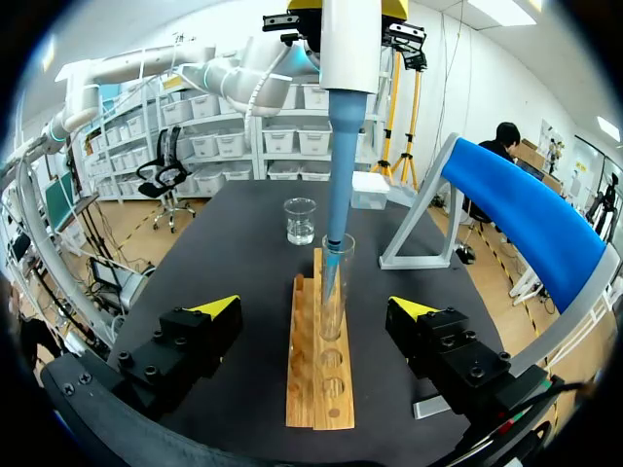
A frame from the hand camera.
Input: distance between the small white box at (370, 190) and point (400, 117)?
Output: It comes to 194.2 cm.
Input: Camera-to-small white box at (370, 190) range?
Output: Looks like 54.2 cm.
Input: What is the distance between the camera and point (479, 189)?
Output: It's 18.4 cm away.
Input: Tell me the distance from the camera to point (160, 179).
Output: About 135.2 cm.
